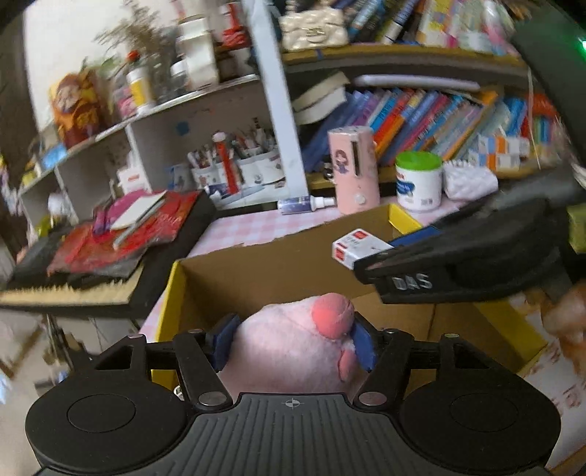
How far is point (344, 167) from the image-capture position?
47.6 centimetres

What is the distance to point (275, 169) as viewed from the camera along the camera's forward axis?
2.469 feet

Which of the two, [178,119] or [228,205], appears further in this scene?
[178,119]

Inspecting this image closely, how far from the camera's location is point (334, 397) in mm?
60

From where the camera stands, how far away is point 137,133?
2.042 ft

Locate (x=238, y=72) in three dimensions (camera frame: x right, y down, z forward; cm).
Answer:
(-13.5, -43.7, 54.7)

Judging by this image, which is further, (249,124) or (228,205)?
(249,124)

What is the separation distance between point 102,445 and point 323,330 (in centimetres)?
10.0

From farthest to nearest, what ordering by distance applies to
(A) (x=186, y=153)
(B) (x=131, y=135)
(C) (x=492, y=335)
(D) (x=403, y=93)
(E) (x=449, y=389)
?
(A) (x=186, y=153) > (B) (x=131, y=135) > (D) (x=403, y=93) > (C) (x=492, y=335) > (E) (x=449, y=389)

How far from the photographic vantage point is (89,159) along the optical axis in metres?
0.81

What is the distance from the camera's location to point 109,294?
43.7cm

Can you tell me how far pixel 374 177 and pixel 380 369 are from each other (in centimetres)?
47.3

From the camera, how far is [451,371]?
2.57 inches

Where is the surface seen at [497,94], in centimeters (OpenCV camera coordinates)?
(54.5, -42.4, 48.4)

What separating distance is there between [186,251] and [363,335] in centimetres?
48.4

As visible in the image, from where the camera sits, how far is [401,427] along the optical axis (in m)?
0.05

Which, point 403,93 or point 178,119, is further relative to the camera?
point 178,119

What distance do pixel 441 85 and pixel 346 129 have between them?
0.29 metres

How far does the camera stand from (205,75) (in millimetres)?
422

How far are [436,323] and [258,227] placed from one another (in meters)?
0.41

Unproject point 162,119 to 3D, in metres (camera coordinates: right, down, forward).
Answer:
(-0.428, -0.436, 0.739)

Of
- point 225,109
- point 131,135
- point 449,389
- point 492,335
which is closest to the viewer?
point 449,389

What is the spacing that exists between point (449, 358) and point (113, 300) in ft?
1.72
